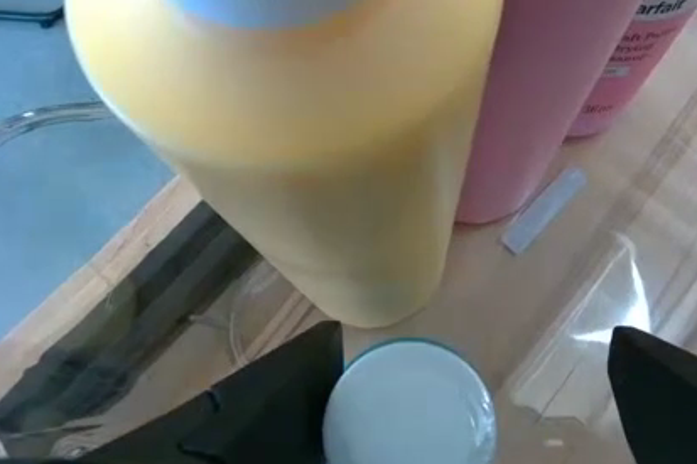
Query: Does the yellow-orange bottle at (289, 66) fail to be farther from the lens than the small bottle at (680, 4)?
Result: yes
Query: Of the yellow-orange bottle at (289, 66) or the small bottle at (680, 4), which would a left-moving sweep hit last?
Result: the yellow-orange bottle
Query: Sweeping your eyes across the image from left to right, which do you reach first, the yellow-orange bottle at (289, 66) or the small bottle at (680, 4)?
Result: the yellow-orange bottle
Query: If someone wrongly assumed the small bottle at (680, 4) and the yellow-orange bottle at (289, 66) were equally far from the camera, would they underestimate or overestimate how big the small bottle at (680, 4) is compared with the yellow-orange bottle at (289, 66)?
Result: underestimate
